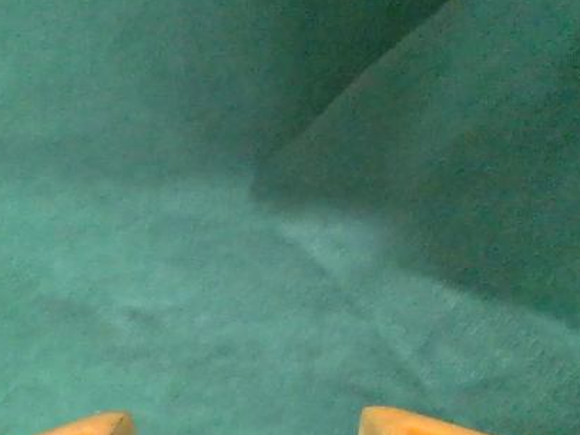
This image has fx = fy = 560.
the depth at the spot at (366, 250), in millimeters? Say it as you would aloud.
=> One hundred forty millimetres.
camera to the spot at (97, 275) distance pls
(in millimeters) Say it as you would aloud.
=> One hundred forty-five millimetres.
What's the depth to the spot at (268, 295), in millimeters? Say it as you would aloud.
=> One hundred forty-three millimetres.
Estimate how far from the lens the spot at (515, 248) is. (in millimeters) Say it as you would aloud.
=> One hundred thirty-eight millimetres.
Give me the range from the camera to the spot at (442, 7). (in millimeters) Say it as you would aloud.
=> One hundred thirty-four millimetres.
